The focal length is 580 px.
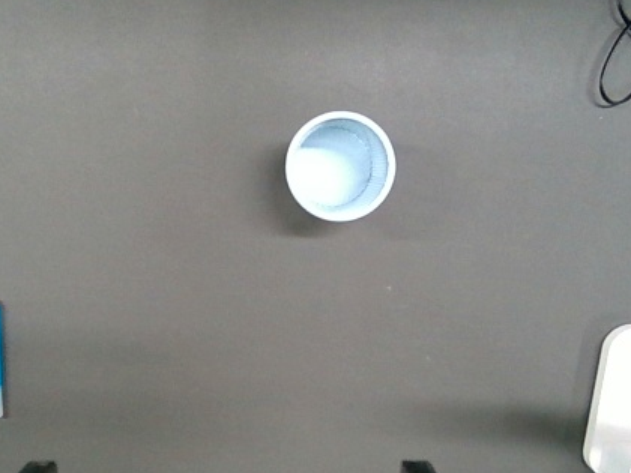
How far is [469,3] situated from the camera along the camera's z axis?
0.58 meters

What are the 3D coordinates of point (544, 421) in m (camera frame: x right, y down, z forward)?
(0.244, 0.199, 0.634)

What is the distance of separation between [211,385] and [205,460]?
89 mm

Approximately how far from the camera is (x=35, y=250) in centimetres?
58.4

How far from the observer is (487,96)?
590 millimetres

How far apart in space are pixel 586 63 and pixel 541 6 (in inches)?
2.74

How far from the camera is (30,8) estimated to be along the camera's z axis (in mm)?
556

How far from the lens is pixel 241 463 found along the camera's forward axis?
0.62 metres

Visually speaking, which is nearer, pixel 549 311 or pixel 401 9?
pixel 401 9

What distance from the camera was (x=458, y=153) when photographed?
596 millimetres

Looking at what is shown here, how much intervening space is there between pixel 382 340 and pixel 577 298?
0.665 feet

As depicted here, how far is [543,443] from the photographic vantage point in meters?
0.64

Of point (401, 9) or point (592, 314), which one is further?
point (592, 314)

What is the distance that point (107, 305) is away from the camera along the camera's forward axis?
0.59m

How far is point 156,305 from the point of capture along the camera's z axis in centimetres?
59.8

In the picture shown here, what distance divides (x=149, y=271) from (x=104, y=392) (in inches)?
5.78

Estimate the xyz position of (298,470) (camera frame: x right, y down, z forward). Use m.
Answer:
(-0.019, 0.259, 0.627)

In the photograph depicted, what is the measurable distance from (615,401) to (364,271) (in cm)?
28.9

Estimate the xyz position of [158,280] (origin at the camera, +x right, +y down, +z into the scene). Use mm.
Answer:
(-165, 46, 595)

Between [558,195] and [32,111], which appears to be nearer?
[32,111]

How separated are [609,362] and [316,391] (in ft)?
0.98
